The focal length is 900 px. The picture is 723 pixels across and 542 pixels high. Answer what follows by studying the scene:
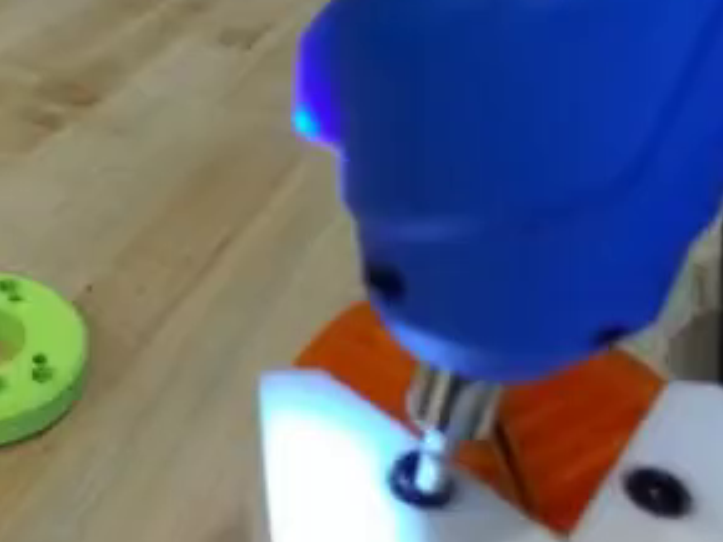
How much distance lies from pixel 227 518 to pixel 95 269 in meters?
0.15

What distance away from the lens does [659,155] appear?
8.7 centimetres

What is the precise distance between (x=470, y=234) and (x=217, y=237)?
389 mm

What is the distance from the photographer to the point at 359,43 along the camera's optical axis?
8.7cm

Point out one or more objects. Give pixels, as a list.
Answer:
- screw (423, 476)

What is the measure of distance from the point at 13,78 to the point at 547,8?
54.8 cm

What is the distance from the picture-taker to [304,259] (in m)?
0.47

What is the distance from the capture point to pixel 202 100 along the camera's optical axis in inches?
23.01

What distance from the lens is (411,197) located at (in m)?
0.09

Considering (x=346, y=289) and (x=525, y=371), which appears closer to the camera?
(x=525, y=371)

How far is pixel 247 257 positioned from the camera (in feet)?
1.52

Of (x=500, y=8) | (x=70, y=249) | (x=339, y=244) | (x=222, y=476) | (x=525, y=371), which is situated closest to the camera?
(x=500, y=8)

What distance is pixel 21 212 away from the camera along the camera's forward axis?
0.45 m

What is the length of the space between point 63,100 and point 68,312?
0.737 ft

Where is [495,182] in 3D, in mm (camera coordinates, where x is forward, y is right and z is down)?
(87, 12, -8)

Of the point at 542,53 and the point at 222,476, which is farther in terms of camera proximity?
the point at 222,476

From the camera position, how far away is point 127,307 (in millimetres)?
414

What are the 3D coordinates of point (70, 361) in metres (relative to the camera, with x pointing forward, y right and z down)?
(0.354, -0.117, 0.037)
